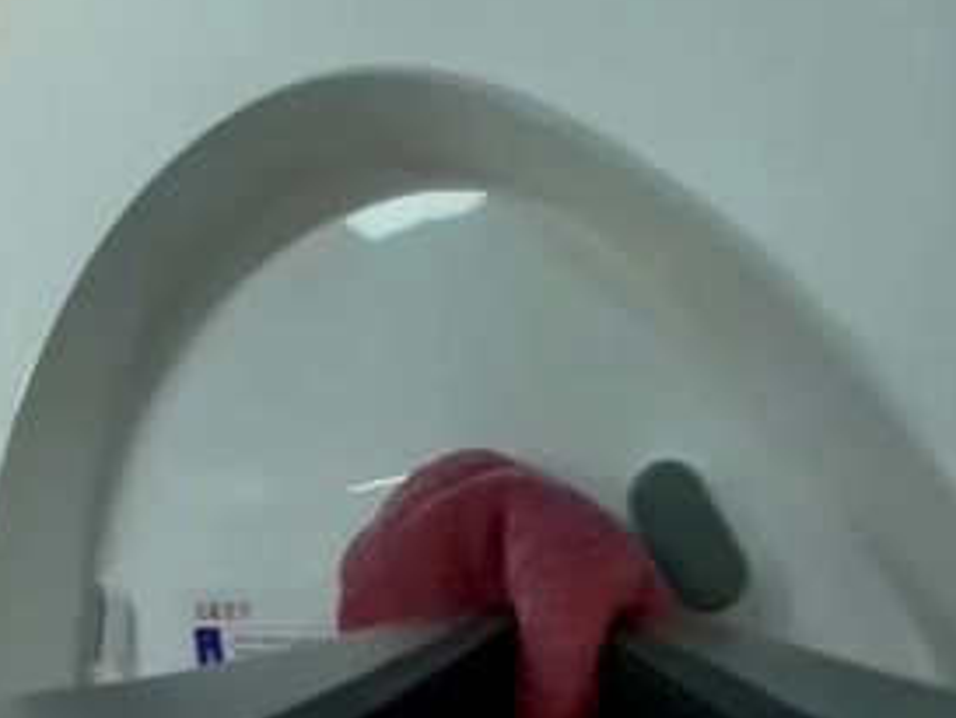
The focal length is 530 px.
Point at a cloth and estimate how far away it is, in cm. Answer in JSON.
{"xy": [513, 558], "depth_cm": 10.7}
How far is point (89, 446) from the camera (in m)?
0.207
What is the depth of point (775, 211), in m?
0.146
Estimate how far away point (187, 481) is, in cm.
19.1
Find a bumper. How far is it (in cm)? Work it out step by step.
Pixel: (684, 537)
Edge pixels: (648, 468), (728, 608)
Size in the image = √((728 - 648)² + (608 - 468)²) = 161 px
Physical size ≈ 3.7 cm
Depth = focal length × physical size / size in the image = 530 × 3.7 / 161 = 12.2 cm
